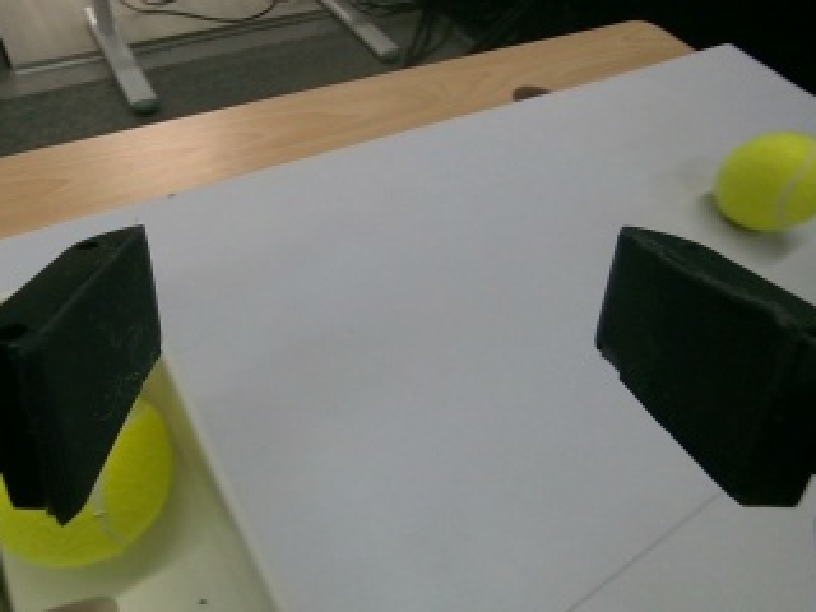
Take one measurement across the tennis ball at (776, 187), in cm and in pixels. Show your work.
True size: about 6.4 cm
Opposite edges: (776, 133), (776, 230)
Apparent size = 230 - 133 = 97 px
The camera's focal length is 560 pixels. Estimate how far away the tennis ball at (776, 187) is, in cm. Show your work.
Depth = focal length * true size / apparent size = 560 * 6.4 / 97 = 36.9 cm
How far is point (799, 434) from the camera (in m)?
0.070
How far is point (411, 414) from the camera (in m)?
0.277
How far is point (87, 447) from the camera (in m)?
0.078
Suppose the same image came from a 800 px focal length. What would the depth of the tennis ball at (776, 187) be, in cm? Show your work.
Depth = focal length * true size / apparent size = 800 * 6.4 / 97 = 52.8 cm
